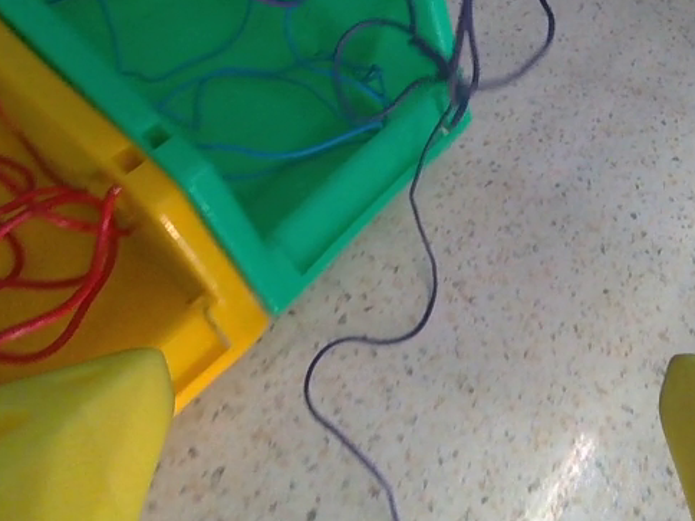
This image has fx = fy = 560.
Input: With respect to the yellow bin at pixel [191, 251], is the green bin at pixel [343, 207] on the right or the left as seen in the photo?
Output: right
Input: Say the robot moves its gripper 6cm forward in the direction it's pointing. Would the fingertips end up short of where they'd be level with the green bin at pixel [343, 207]?
Output: Yep.
